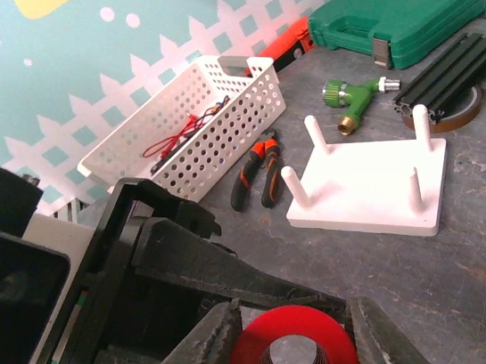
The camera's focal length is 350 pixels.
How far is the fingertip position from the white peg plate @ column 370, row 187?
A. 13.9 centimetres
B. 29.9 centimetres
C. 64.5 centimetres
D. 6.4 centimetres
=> B
